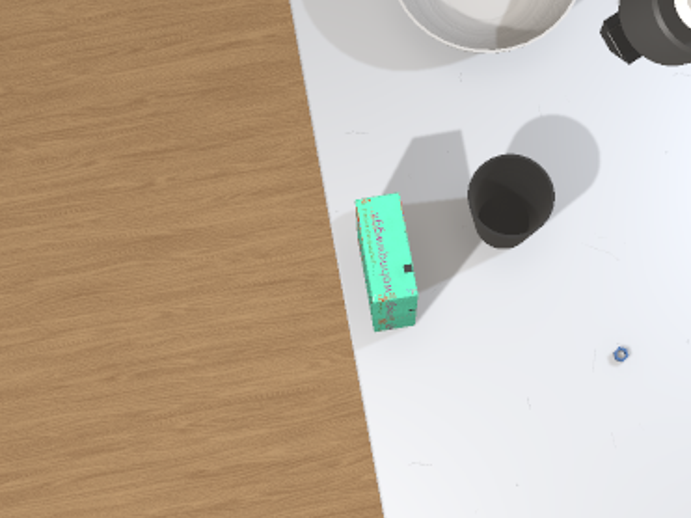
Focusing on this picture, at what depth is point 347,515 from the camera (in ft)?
7.431

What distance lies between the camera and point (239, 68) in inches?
95.07

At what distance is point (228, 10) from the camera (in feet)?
7.992

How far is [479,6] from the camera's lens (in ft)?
5.262

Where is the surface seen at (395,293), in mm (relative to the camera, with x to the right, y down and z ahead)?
(45, 31, 1386)

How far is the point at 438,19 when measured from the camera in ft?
5.219

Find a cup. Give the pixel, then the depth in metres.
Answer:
[509,200], 1.559 metres

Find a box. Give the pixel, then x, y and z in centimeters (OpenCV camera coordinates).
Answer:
(386, 261), at (3.7, 0.2, 139.2)

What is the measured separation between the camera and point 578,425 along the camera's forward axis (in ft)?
4.966

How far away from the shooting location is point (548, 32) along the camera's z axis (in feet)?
5.032

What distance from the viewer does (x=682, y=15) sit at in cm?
110.1
